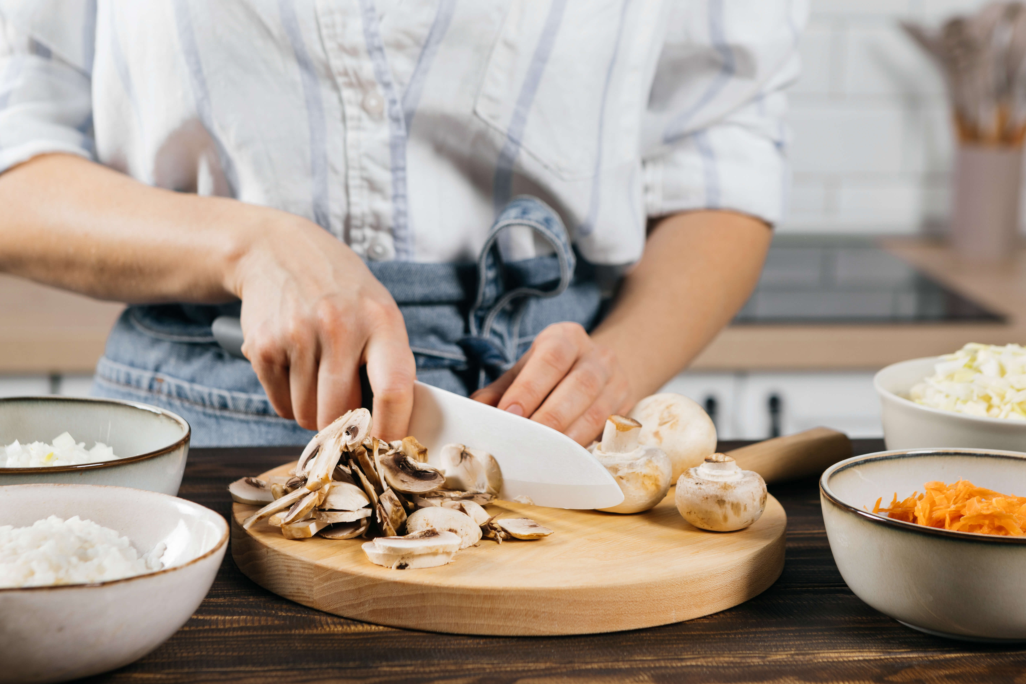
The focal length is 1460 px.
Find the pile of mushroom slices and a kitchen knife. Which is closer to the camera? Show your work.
Pile of mushroom slices: pixel (385, 497), depth ≈ 79.3 cm
Kitchen knife: pixel (498, 436), depth ≈ 87.6 cm
Comparison: 79.3 < 87.6
Closer: pile of mushroom slices
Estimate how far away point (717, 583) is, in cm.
76.0
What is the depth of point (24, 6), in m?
1.014
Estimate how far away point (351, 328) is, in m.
0.870
